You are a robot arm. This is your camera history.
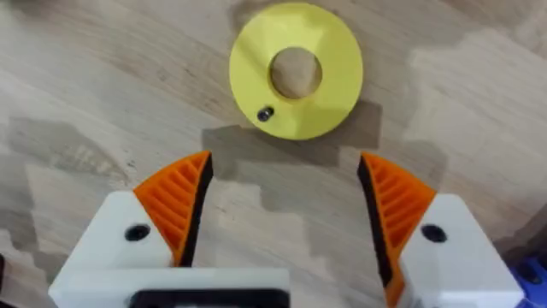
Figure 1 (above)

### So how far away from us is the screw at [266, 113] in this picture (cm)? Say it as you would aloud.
twenty-two centimetres

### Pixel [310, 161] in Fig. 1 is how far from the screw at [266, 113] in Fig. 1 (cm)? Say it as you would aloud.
six centimetres

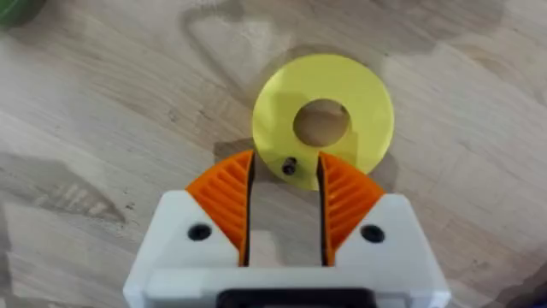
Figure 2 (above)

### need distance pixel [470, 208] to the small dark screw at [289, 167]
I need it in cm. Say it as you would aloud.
fifteen centimetres

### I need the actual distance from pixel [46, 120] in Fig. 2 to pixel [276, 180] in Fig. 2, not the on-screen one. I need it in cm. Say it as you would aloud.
seventeen centimetres

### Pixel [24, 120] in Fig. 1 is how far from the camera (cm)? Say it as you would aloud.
twenty-seven centimetres

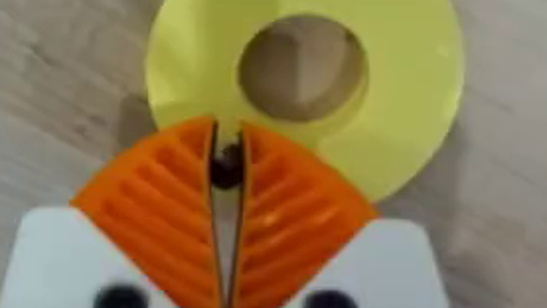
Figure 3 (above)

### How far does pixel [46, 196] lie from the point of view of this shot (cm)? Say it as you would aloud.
twenty-four centimetres

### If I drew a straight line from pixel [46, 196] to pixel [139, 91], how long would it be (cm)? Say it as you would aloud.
five centimetres

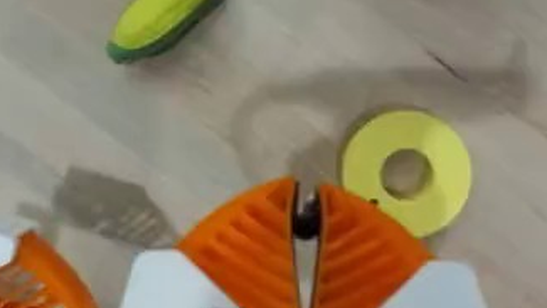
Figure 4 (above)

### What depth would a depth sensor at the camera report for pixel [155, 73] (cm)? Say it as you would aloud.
forty-four centimetres

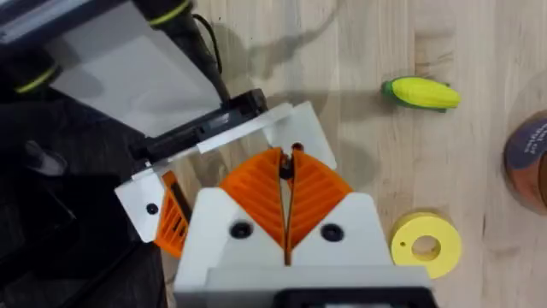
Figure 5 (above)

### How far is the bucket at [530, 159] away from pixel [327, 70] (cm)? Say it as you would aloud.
twenty-five centimetres

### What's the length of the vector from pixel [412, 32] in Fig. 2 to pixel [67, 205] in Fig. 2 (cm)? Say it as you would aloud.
twenty-eight centimetres

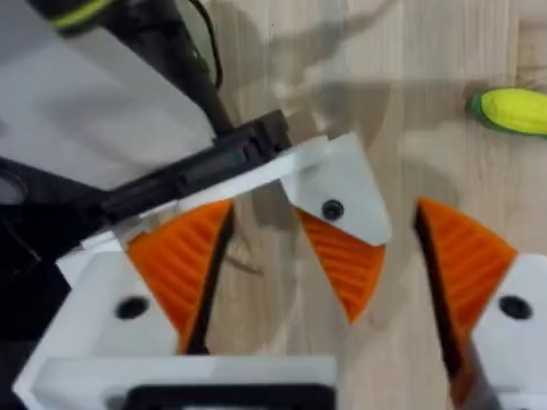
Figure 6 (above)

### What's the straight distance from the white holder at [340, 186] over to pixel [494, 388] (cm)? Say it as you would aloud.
eleven centimetres

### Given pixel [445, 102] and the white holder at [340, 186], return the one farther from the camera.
pixel [445, 102]

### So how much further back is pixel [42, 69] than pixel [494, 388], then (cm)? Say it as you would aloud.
three centimetres

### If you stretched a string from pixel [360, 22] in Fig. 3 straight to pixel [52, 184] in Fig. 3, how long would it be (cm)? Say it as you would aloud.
eleven centimetres

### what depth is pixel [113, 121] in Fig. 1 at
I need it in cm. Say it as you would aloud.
twenty-six centimetres

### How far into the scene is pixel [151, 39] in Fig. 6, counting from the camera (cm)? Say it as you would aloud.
twenty centimetres

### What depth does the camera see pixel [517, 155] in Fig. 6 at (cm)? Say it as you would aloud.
thirty-four centimetres

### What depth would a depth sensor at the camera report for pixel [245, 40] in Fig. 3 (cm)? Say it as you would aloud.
twenty-one centimetres

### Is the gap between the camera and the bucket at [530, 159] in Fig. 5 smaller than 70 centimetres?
yes

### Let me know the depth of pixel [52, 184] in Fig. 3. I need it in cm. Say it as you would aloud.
twenty-four centimetres

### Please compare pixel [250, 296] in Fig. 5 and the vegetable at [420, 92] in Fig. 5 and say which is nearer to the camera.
pixel [250, 296] in Fig. 5

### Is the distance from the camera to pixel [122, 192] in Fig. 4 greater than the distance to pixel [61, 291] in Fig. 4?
yes

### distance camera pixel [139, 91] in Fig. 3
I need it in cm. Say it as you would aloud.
twenty-three centimetres

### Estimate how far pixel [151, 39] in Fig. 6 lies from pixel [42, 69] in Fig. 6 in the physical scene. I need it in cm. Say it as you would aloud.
eight centimetres

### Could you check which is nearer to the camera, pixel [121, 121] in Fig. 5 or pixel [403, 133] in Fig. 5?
pixel [121, 121] in Fig. 5

